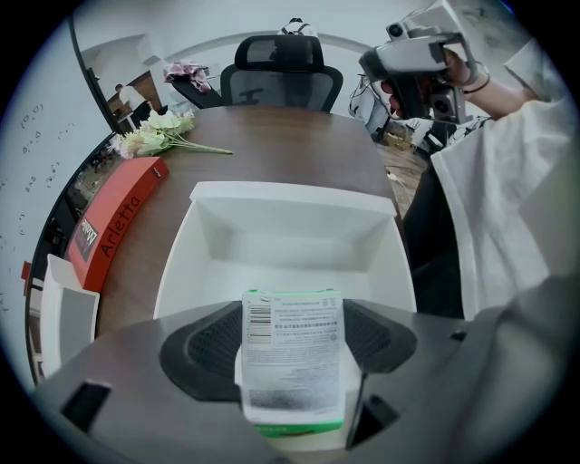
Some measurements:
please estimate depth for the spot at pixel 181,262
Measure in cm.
8.2

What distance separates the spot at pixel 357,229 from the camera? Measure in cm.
12.3

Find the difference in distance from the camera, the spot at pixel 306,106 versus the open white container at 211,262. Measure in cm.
30.7

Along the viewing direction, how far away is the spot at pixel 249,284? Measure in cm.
12.0

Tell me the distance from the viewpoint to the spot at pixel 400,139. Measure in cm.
166.8

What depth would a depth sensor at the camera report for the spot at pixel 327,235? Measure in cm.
13.5

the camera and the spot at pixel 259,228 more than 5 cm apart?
yep

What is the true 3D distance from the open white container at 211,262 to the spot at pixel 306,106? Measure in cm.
63.0

